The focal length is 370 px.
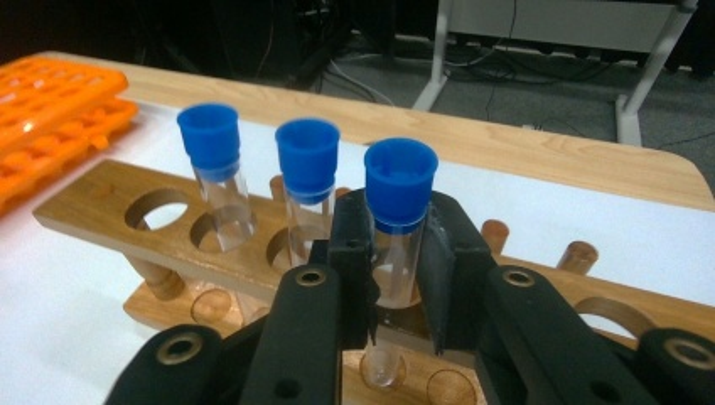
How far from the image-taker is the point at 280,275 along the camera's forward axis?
0.363 feet

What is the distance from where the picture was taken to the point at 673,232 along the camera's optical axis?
0.736ft

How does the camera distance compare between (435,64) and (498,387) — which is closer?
(498,387)

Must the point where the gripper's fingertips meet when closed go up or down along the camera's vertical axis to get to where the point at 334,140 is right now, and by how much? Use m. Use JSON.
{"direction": "up", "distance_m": 0.022}

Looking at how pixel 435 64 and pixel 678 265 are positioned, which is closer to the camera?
pixel 678 265

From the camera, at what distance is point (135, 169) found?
151mm

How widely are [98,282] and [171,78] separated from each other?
0.322 meters

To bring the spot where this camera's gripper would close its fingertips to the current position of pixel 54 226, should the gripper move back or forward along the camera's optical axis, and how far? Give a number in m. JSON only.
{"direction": "forward", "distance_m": 0.023}

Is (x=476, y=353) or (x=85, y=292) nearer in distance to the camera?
(x=476, y=353)

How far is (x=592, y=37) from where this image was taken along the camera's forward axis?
132.1 centimetres

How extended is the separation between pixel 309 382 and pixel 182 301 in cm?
16.5

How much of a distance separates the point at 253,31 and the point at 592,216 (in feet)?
4.778

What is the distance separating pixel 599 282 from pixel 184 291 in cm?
18.2

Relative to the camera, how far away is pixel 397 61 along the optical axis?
6.161ft

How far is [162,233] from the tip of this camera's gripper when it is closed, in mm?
76

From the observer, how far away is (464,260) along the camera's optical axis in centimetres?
7.2

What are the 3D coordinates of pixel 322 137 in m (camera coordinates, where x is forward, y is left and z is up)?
(0.097, 0.009, 0.017)

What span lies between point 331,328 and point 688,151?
66.09 inches

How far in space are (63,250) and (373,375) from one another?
21.5 cm

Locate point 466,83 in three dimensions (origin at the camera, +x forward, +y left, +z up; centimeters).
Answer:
(166.1, -49.7, 53.8)

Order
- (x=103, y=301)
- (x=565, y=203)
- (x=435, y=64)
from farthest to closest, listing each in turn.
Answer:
(x=435, y=64) → (x=565, y=203) → (x=103, y=301)

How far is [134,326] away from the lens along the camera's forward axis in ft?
0.635

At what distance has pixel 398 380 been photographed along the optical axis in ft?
0.507

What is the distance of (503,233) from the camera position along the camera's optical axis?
136 mm

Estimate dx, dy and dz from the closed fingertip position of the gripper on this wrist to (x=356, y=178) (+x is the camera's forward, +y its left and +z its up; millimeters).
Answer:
(160, 9, 24)

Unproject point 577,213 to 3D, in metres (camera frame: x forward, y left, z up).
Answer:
(0.240, -0.145, -0.008)

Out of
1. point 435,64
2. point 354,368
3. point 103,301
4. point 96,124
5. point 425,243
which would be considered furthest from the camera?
point 435,64
